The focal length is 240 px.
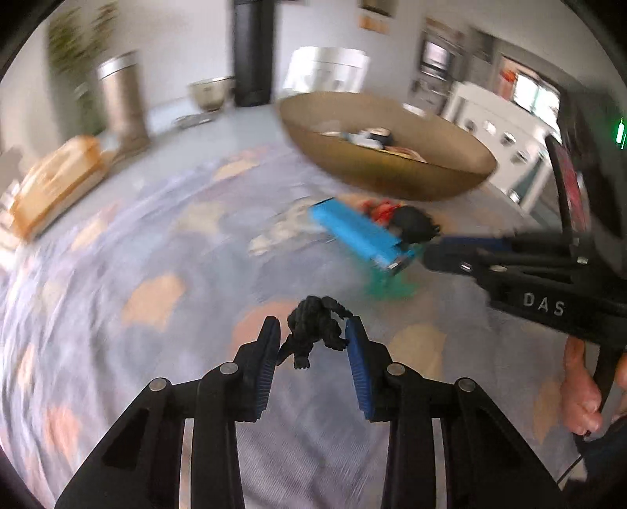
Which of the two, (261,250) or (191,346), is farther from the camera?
(261,250)

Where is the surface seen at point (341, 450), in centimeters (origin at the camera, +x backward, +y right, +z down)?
(-9.7, 1.6, 9.8)

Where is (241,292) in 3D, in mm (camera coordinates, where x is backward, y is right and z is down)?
(-157, -46, 21)

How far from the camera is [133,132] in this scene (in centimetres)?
28.7

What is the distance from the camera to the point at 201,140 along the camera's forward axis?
330 mm

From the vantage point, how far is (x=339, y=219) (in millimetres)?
163

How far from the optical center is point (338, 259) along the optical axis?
181 mm

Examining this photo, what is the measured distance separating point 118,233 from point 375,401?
254 millimetres

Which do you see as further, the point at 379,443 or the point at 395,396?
the point at 379,443

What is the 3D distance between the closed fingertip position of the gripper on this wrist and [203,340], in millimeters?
67

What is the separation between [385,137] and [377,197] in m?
0.113

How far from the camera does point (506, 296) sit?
0.068 metres

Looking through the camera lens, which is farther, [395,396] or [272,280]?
[272,280]

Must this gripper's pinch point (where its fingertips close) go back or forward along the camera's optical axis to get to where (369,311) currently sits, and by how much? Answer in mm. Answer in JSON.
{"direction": "forward", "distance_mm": 23}

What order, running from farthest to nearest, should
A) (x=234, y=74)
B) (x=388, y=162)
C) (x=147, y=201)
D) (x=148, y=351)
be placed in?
(x=234, y=74) → (x=147, y=201) → (x=388, y=162) → (x=148, y=351)

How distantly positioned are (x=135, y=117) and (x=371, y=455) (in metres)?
0.513

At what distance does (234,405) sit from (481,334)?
17.1cm

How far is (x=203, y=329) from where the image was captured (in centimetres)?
13.7

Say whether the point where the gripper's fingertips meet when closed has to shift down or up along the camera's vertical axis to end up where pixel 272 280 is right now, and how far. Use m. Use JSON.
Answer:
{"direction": "up", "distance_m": 0.021}

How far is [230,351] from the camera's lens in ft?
0.426

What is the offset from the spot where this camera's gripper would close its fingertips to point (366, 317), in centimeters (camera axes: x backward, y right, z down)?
(-2.0, 3.6, 0.1)

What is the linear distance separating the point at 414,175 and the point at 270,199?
132mm

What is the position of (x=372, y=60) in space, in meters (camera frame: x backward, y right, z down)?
(-0.958, 0.343, -1.119)

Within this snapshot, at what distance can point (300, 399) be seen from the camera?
0.377 feet

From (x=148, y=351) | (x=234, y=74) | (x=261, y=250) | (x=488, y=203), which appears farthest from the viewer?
(x=234, y=74)

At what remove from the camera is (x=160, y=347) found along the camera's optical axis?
124mm

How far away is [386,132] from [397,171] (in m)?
0.168
